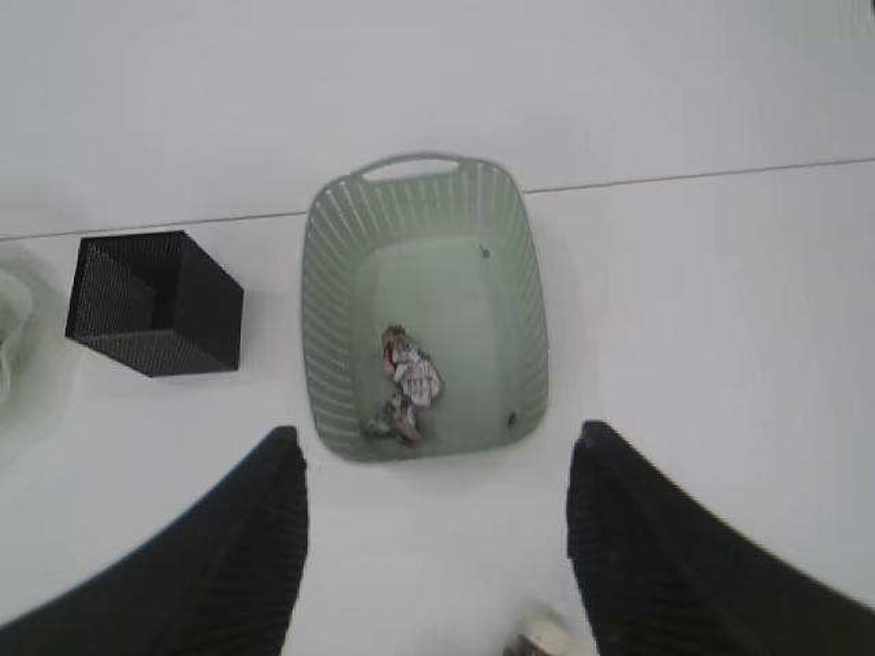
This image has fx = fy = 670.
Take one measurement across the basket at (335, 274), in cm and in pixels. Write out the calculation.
Real size ≈ 24.9 cm
Edges: (405, 156), (437, 455)
Size in the image = sqrt((437 - 405)^2 + (455 - 156)^2) = 301 px
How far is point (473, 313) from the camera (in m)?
0.519
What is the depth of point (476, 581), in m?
0.455
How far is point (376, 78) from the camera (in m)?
0.604
